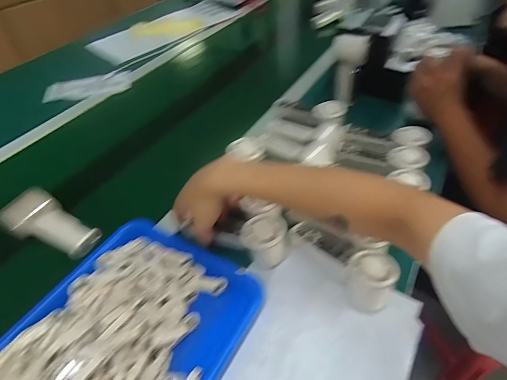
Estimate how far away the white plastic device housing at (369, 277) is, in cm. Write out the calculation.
Edges: (372, 250), (372, 312)
Physical size: about 8.0 cm
Apparent size = 312 - 250 = 62 px
Focal length: about 320 px
Depth = focal length * physical size / apparent size = 320 * 8.0 / 62 = 41.3 cm
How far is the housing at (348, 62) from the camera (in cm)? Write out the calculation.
Edges: (352, 33), (346, 103)
Physical size: about 15.2 cm
Apparent size = sqrt((352 - 346)^2 + (103 - 33)^2) = 70 px
Depth = focal length * physical size / apparent size = 320 * 15.2 / 70 = 69.5 cm
